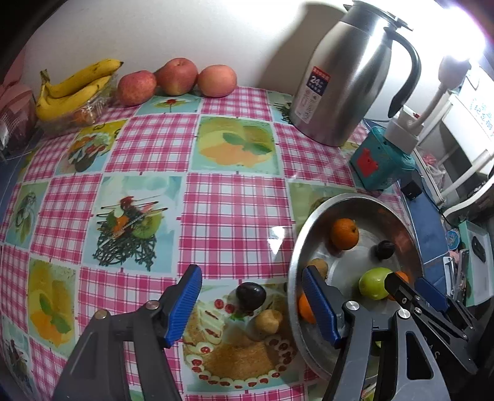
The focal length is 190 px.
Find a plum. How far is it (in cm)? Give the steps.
Position in the image: (251, 296)
Endpoints: (237, 300), (266, 292)
Apparent size = √((266 - 237)² + (300 - 292)²) = 30 px
True size ≈ 2.7 cm
Depth = focal length · true size / apparent size = 190 · 2.7 / 30 = 17.1 cm
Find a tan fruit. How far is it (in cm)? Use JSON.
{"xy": [268, 320], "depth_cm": 14.9}
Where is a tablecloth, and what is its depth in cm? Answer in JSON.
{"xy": [234, 216], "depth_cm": 20.8}
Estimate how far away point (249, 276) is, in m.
0.18
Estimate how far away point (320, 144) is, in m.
0.30
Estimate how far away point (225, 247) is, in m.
0.19
